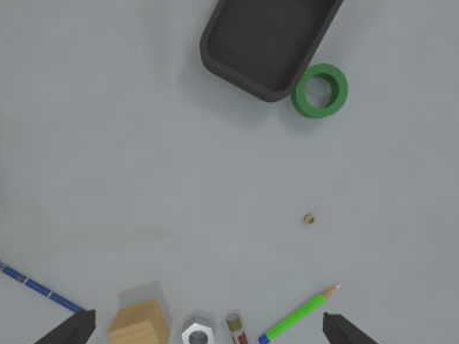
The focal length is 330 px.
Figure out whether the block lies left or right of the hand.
The block is positioned to the gripper's left.
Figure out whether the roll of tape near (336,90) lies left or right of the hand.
The roll of tape is positioned to the gripper's right.
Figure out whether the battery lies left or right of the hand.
The battery is positioned to the gripper's right.
